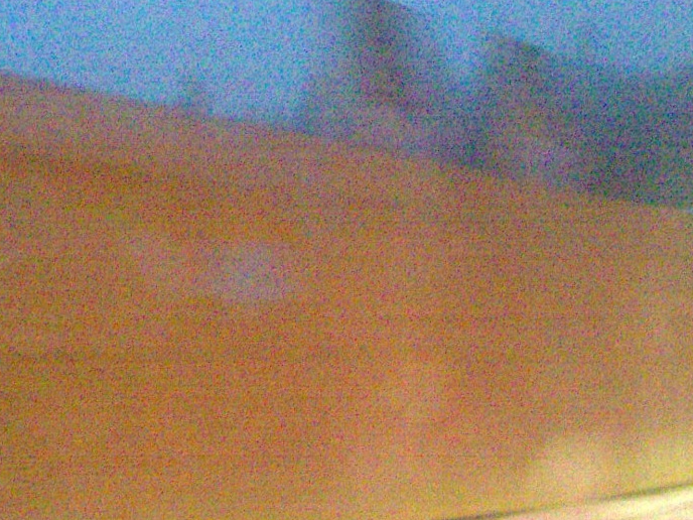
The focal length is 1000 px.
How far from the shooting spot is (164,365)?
450 centimetres

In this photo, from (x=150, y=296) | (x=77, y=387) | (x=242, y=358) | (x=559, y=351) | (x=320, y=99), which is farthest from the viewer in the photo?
(x=559, y=351)

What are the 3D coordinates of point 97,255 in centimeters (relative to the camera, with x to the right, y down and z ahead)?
(-108, -2, 426)

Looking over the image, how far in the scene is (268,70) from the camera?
471cm

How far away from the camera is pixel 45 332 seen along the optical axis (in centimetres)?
405

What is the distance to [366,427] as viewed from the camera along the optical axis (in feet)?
17.4

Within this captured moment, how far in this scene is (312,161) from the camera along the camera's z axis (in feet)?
16.8

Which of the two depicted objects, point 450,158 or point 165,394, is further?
point 450,158

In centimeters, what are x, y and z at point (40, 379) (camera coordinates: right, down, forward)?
(-128, 48, 410)

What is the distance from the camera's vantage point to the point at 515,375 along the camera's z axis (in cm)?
618

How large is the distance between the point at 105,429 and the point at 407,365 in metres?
1.91

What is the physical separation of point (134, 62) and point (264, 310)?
1300 millimetres

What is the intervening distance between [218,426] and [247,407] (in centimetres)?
18

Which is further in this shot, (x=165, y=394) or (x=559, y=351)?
(x=559, y=351)

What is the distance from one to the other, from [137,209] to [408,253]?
79.5 inches

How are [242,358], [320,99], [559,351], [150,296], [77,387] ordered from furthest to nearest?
[559,351] > [320,99] > [242,358] > [150,296] > [77,387]

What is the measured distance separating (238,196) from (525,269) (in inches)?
89.0

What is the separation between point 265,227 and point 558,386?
8.37 ft

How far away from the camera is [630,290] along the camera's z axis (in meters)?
7.10

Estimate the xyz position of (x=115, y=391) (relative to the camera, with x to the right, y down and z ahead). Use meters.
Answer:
(-1.06, 0.58, 4.50)

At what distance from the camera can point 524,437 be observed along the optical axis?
6.25m

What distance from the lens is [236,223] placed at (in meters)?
4.82

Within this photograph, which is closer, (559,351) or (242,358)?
(242,358)
